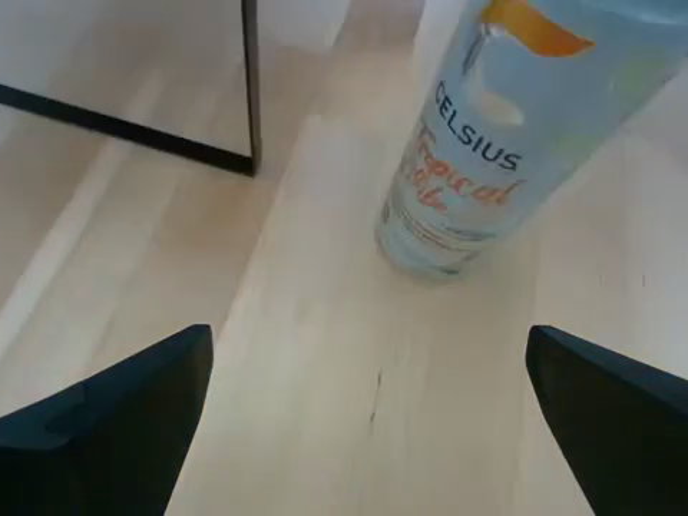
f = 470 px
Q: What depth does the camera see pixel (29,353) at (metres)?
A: Roughly 0.191 m.
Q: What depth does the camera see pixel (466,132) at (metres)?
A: Roughly 0.141 m.
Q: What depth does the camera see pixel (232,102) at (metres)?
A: Roughly 0.261 m.
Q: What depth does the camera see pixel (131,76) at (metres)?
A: Roughly 0.259 m.
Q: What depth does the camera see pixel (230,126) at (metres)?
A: Roughly 0.254 m.
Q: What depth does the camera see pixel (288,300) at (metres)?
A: Roughly 0.218 m.
